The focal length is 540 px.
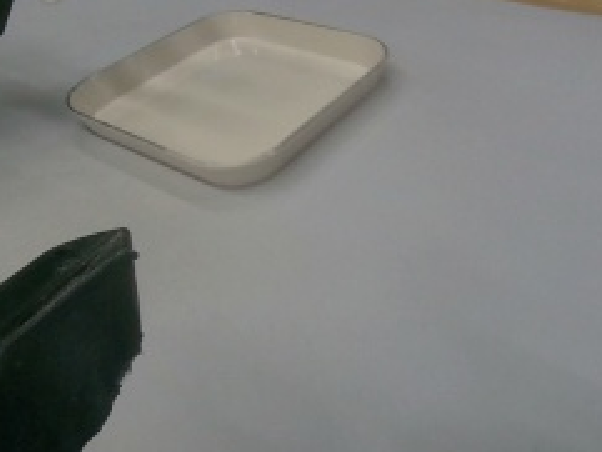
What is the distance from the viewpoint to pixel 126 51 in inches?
15.93

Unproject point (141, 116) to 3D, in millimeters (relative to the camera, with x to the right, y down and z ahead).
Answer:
(-94, -65, 330)

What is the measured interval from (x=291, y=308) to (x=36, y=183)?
16.5cm

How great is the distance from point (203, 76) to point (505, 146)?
199 millimetres

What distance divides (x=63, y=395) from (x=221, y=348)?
134 mm

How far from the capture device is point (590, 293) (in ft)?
0.647

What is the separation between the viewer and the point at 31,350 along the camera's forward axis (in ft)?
0.210

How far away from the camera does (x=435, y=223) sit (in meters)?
0.235

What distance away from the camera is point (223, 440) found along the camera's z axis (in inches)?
6.93

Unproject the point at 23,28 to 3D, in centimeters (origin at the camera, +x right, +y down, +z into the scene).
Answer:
(-22.7, -16.2, 46.2)

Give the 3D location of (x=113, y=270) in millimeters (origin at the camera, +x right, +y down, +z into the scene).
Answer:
(-26, 6, 79)

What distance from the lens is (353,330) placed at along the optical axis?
0.657ft

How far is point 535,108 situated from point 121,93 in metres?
0.250

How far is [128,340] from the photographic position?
8.4cm

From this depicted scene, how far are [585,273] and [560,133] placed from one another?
0.322 feet

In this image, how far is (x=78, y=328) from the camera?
72 millimetres

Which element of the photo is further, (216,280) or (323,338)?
(216,280)

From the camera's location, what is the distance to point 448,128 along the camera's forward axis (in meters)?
0.286

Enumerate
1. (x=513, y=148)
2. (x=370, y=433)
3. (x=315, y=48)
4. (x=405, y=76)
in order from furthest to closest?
(x=315, y=48)
(x=405, y=76)
(x=513, y=148)
(x=370, y=433)

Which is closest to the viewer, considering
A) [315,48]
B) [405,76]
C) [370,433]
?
[370,433]

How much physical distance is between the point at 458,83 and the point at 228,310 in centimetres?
20.1

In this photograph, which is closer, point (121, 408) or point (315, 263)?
point (121, 408)

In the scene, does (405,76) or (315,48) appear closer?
(405,76)
